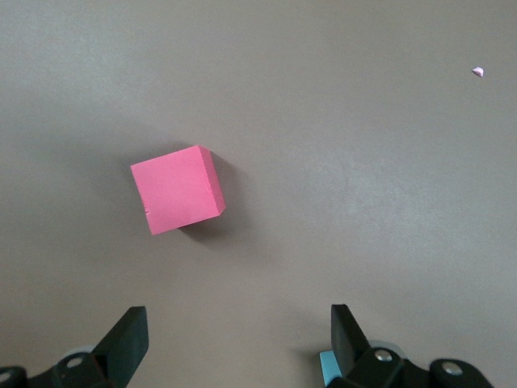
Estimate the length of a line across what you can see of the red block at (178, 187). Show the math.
Physical size ≈ 6.0 cm
Opposite edges: (168, 153), (190, 224)
Apparent size = sqrt((190 - 168)^2 + (224 - 153)^2) = 74 px
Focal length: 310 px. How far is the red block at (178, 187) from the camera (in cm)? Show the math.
Depth = focal length * physical size / apparent size = 310 * 6.0 / 74 = 25.1 cm
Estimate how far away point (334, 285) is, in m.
0.32
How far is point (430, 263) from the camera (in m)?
0.32
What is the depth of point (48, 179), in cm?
31.2
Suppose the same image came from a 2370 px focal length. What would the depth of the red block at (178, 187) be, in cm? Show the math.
Depth = focal length * physical size / apparent size = 2370 * 6.0 / 74 = 192.2 cm
